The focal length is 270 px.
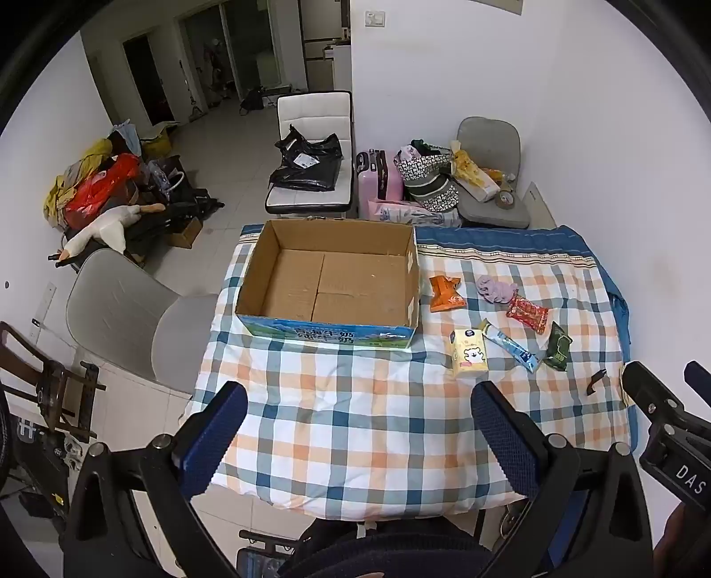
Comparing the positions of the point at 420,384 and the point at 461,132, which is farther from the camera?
the point at 461,132

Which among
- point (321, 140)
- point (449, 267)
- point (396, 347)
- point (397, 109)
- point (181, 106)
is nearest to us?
point (396, 347)

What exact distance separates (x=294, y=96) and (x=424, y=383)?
4.693ft

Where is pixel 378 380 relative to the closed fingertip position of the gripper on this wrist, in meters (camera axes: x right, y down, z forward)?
(0.040, 0.117, 0.385)

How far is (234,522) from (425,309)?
122.7 cm

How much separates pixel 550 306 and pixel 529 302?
0.077 meters

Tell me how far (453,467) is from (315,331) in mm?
376

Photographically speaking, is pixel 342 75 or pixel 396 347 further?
pixel 342 75

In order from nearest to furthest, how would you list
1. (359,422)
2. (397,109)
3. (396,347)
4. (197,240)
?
(359,422) → (396,347) → (397,109) → (197,240)

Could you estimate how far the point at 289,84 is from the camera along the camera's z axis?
2957 mm

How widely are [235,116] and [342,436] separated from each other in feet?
13.616

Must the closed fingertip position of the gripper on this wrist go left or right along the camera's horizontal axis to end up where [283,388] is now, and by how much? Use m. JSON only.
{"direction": "left", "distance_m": 0.146}

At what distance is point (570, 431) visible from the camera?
0.441 metres

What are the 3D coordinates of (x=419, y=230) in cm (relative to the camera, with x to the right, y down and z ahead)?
(17.0, -20.1, 72.2)

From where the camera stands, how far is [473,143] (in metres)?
1.191

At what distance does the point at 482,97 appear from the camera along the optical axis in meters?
0.990

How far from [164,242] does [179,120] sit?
10.429ft

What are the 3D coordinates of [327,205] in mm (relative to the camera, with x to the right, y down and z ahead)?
(-144, -460, 1223)

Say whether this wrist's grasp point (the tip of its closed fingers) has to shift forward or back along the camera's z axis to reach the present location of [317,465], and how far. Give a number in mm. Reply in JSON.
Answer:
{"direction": "forward", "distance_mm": 296}

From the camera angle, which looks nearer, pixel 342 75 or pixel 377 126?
pixel 377 126

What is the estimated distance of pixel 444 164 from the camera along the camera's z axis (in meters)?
1.218

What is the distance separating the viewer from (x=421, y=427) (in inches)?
18.48

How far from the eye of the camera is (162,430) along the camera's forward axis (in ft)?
3.347

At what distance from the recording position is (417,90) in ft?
3.414

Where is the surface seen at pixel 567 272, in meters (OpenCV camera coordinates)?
(0.600, -0.088, 0.611)

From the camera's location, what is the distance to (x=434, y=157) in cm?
116.6

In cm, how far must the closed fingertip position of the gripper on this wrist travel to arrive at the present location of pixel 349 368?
39.8
